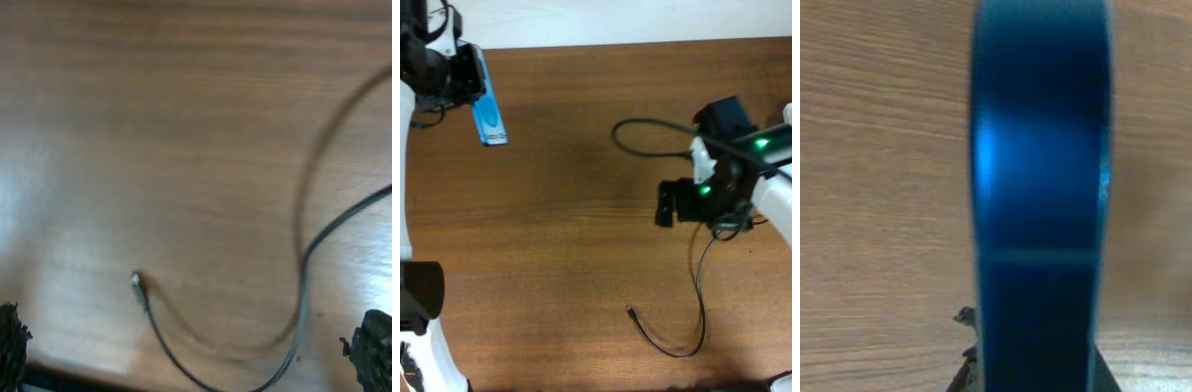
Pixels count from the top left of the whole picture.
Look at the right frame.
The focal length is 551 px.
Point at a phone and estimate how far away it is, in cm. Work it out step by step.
Position in the image: (1042, 144)
Edges: (971, 182), (1108, 182)
Apparent size = 1108 - 971 = 137 px
Real size ≈ 1.3 cm
Distance = focal length × real size / apparent size = 551 × 1.3 / 137 = 5.2 cm
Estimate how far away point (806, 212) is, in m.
0.329
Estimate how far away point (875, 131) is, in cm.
34.1
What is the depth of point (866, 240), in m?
0.341
